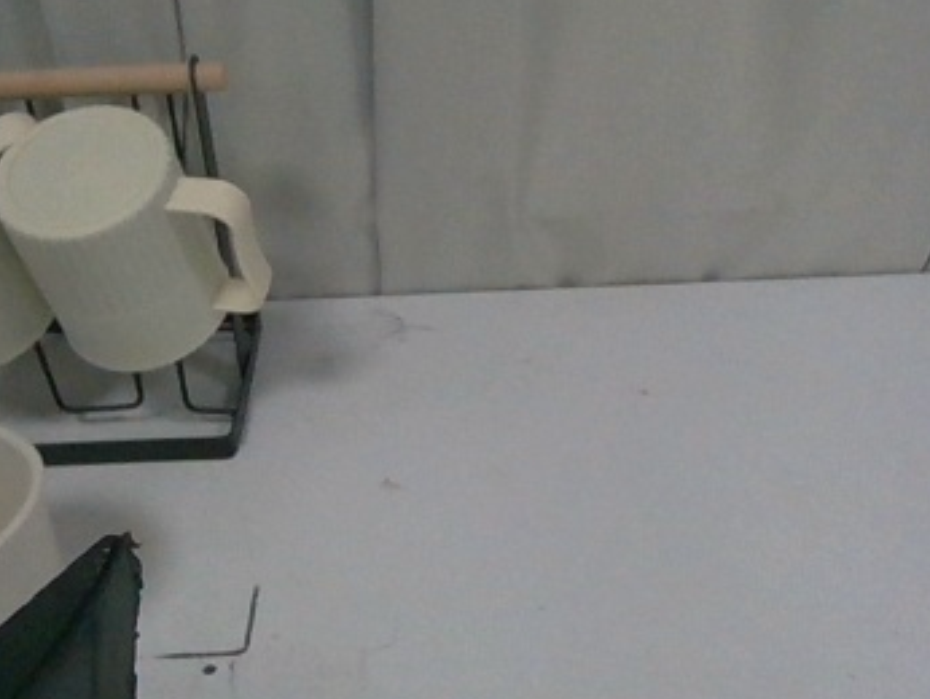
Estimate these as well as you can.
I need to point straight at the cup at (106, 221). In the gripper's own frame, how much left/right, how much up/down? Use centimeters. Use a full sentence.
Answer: Aligning the claw with the cup at (106, 221) in the end effector's frame takes 14.1 cm left and 11.2 cm down.
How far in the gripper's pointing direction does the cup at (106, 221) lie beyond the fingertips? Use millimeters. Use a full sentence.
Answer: In the gripper's forward direction, the gap from the tips to the cup at (106, 221) measures 299 mm.
